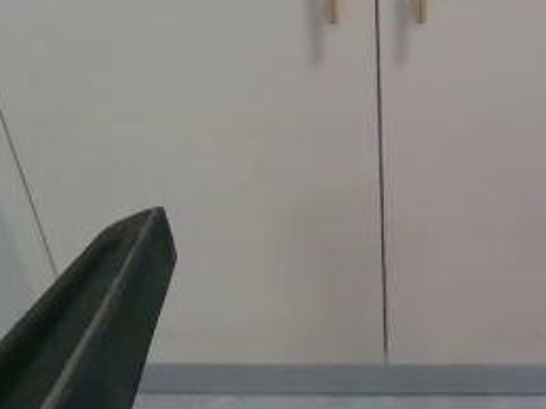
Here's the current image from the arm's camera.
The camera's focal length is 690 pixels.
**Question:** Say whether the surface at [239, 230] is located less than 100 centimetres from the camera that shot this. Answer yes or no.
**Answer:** Yes

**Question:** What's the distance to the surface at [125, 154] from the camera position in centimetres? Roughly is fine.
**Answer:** Around 80 centimetres

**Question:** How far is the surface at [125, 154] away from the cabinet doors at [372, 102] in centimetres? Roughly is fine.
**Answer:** Around 28 centimetres

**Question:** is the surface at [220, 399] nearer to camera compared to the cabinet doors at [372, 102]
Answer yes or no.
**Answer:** No

